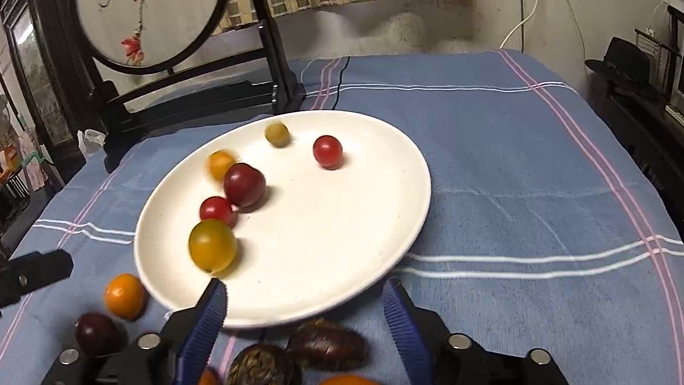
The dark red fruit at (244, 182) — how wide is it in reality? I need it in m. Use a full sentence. The real width of the dark red fruit at (244, 182) is roughly 0.037 m.
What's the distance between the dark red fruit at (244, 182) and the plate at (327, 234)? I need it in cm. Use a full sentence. The real-world distance between the dark red fruit at (244, 182) and the plate at (327, 234) is approximately 8.4 cm.
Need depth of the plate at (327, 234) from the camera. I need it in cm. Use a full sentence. The plate at (327, 234) is at a depth of 22.8 cm.
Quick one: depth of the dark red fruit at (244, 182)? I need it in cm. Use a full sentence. Relative to the camera, the dark red fruit at (244, 182) sits at a depth of 24.9 cm.
